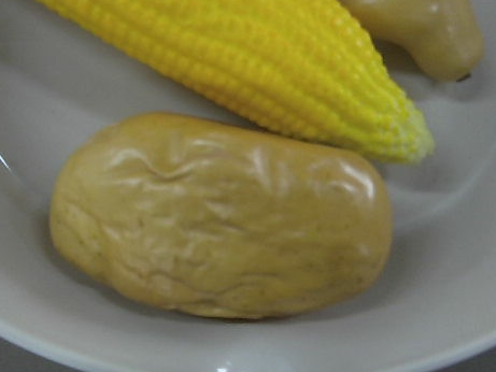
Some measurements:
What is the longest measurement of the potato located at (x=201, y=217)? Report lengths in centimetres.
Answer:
9.2 cm
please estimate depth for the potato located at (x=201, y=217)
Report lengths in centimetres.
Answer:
12.7 cm
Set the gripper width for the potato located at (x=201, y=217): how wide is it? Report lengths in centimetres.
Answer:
5.2 cm
